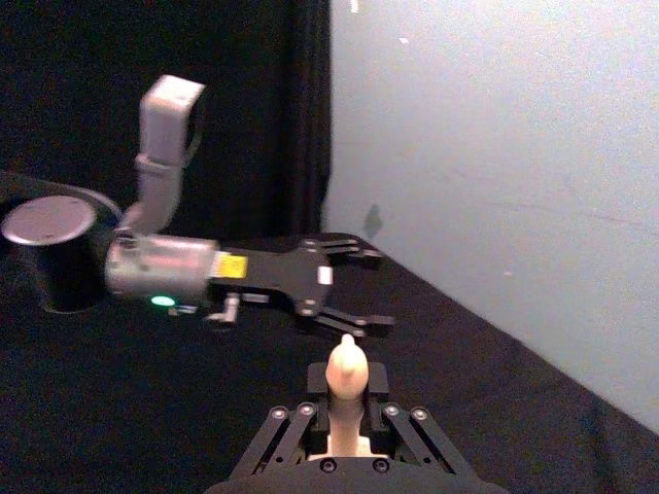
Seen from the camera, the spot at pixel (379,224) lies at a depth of 78.9 centimetres.
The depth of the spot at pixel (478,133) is 53.9 centimetres.
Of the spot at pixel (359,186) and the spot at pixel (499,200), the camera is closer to the spot at pixel (499,200).
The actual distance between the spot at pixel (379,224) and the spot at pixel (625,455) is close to 52.1 centimetres.
